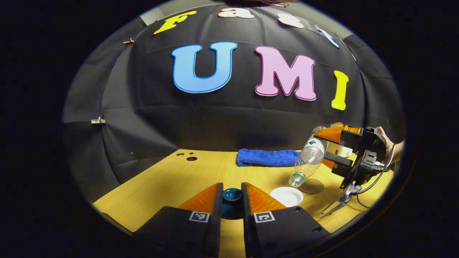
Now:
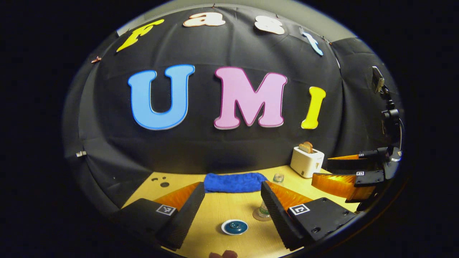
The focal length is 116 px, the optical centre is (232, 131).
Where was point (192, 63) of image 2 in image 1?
[234, 41]
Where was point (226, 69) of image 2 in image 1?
[263, 47]
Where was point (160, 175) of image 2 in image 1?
[186, 151]
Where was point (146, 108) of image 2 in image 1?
[189, 74]
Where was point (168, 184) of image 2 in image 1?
[195, 158]
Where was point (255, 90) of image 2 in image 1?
[290, 66]
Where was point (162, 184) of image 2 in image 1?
[188, 158]
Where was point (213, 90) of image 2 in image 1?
[254, 62]
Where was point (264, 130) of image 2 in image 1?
[299, 104]
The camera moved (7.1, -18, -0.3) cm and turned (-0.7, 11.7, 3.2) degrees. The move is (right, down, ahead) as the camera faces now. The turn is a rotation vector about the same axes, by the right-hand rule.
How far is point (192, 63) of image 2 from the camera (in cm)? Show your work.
Same point in image 1: (234, 41)
Lens distortion: too large to triangulate
Estimated depth ≈ 40.0 cm
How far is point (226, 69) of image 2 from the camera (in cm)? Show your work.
Same point in image 1: (263, 47)
Lens distortion: too large to triangulate
Estimated depth ≈ 43.6 cm
